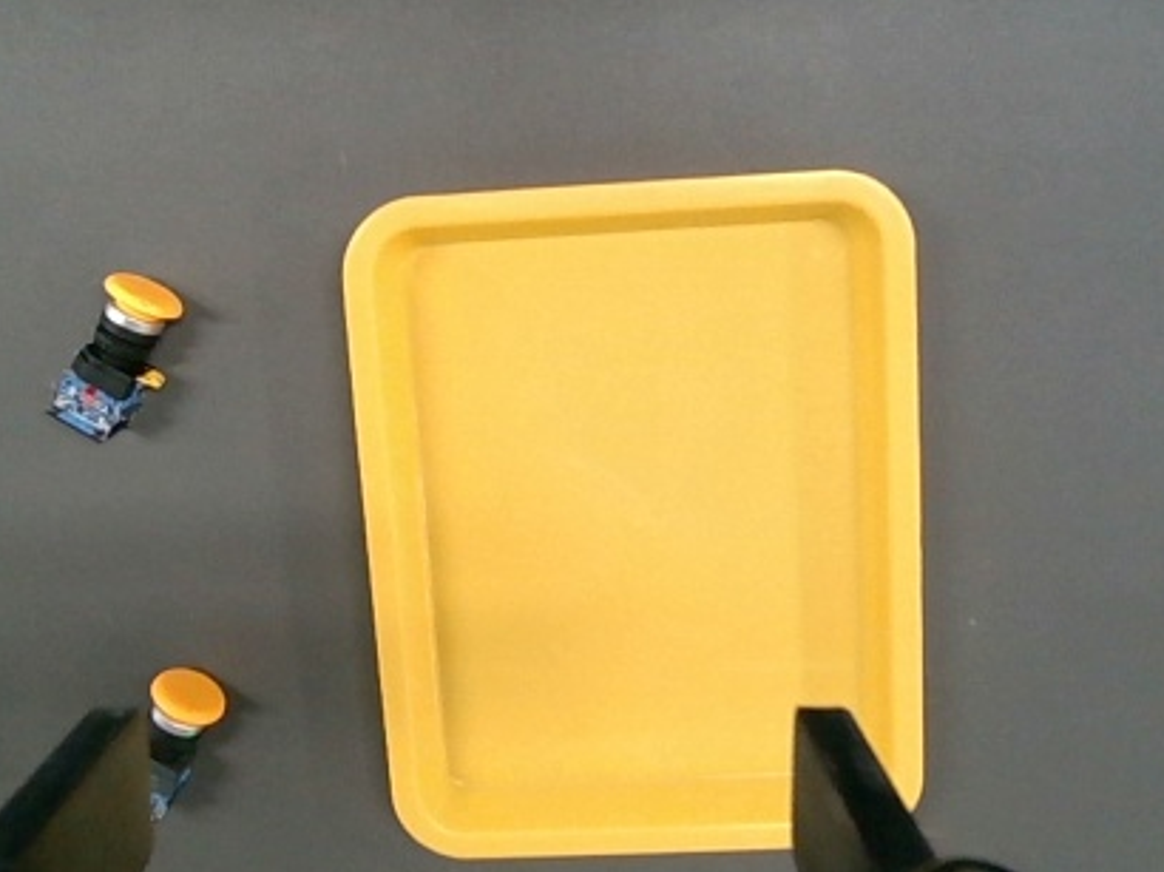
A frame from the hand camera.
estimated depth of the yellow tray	54.7 centimeters.
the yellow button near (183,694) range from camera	57.2 centimeters.
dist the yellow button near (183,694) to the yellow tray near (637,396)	28.3 centimeters.
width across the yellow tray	26.7 centimeters.
